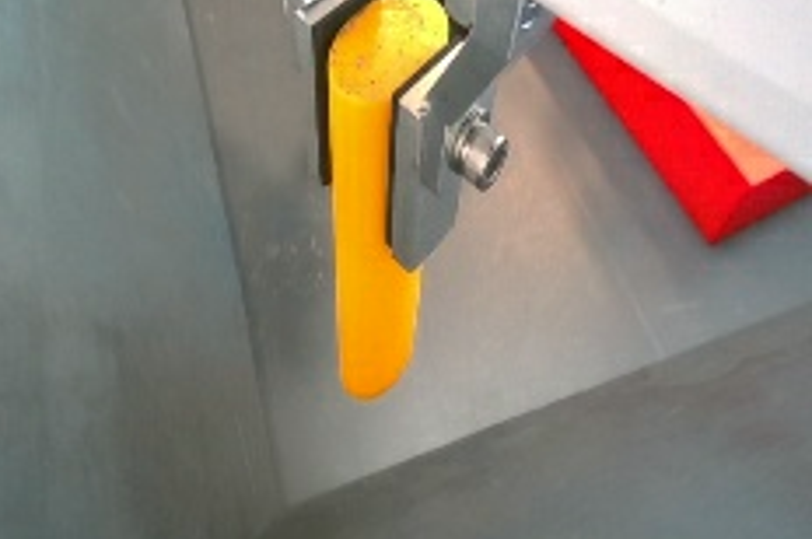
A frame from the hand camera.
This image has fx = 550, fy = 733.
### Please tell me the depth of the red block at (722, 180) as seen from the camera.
363 mm

